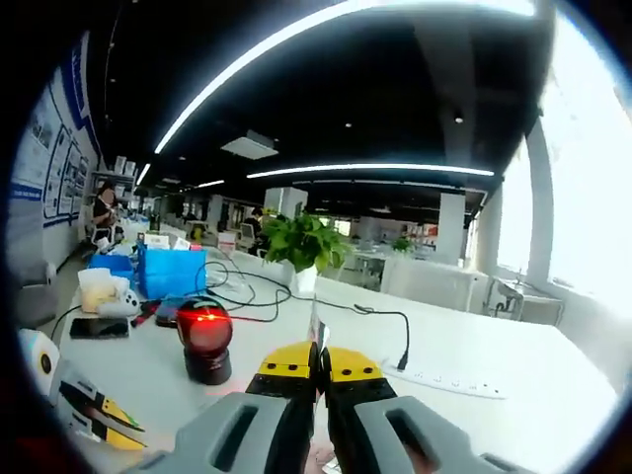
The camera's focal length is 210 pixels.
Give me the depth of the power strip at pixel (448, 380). It's about 30.2 centimetres away.
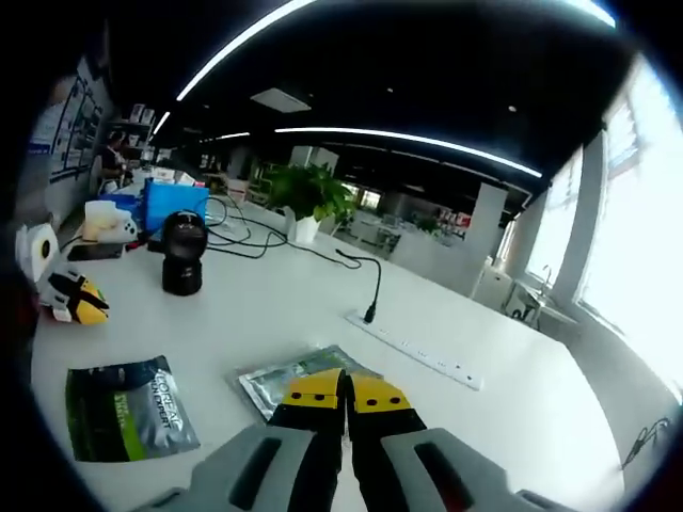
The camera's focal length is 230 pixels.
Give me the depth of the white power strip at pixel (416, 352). It's about 38.0 centimetres away.
